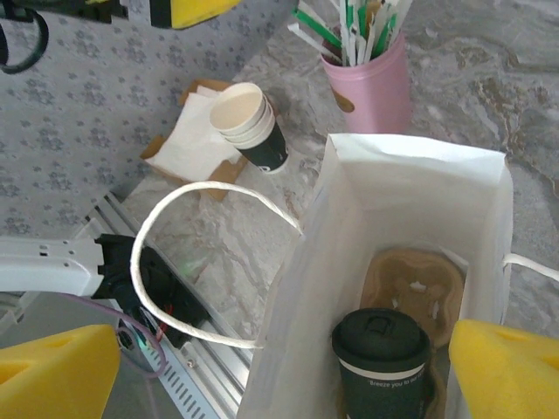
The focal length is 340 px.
If you cropped rows off the top of the photo one at a time, which of the takeout coffee or the pink straw cup would disappear first? the pink straw cup
Looking at a transparency of this image from the side where it reads correctly, is the brown cardboard carrier to the right or left? right
